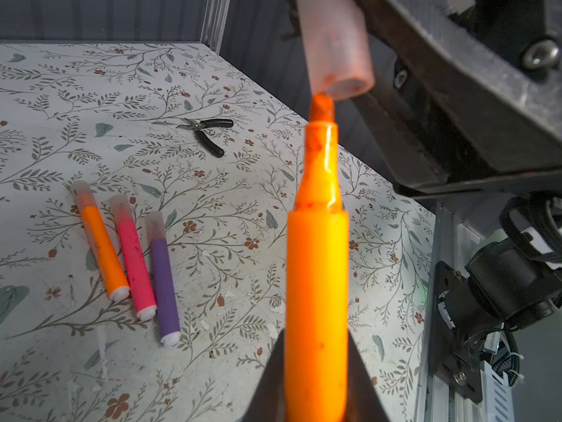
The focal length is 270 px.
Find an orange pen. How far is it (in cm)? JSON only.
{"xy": [319, 220], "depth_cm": 6.0}
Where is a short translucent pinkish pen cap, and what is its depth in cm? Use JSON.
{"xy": [119, 202], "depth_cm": 28.6}
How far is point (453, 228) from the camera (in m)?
0.61
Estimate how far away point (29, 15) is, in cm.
42.8
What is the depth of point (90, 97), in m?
0.39
